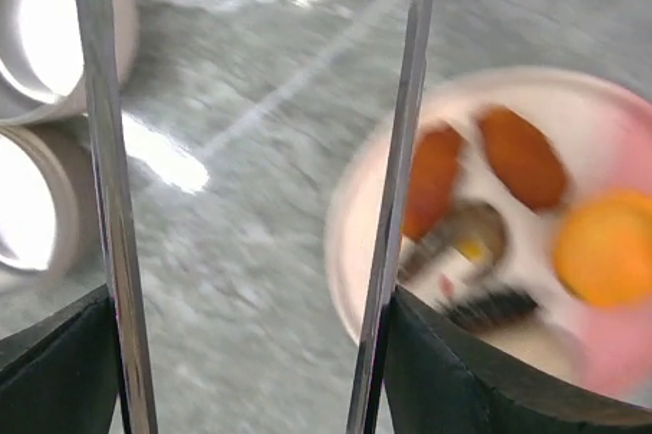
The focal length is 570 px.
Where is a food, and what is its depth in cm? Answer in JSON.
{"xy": [524, 161], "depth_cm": 30.0}
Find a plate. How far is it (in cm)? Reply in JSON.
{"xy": [613, 140], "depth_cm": 30.1}
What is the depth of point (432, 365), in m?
0.096
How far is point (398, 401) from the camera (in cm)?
12.2
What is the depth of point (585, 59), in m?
0.302
